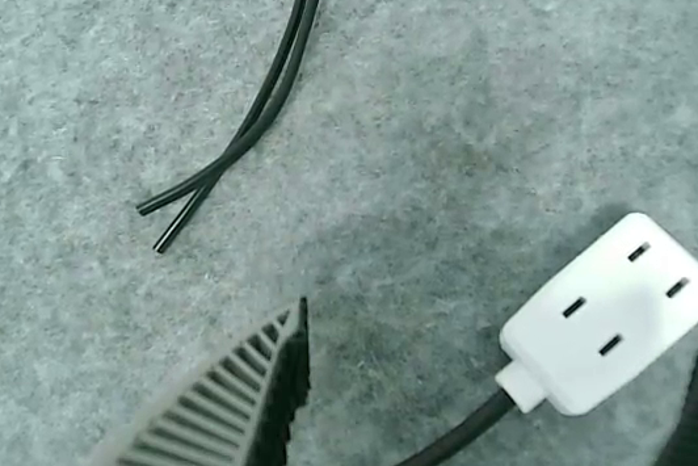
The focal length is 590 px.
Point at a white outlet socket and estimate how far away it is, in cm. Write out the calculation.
Position in the image: (612, 310)
Edges: (532, 380), (684, 249)
Size in the image = √((684 − 532)² + (380 − 249)²) = 201 px
True size ≈ 5.0 cm
Depth = focal length × true size ÷ size in the image = 590 × 5.0 ÷ 201 = 14.7 cm
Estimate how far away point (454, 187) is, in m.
0.185
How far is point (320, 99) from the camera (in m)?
0.203
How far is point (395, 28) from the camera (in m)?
0.209
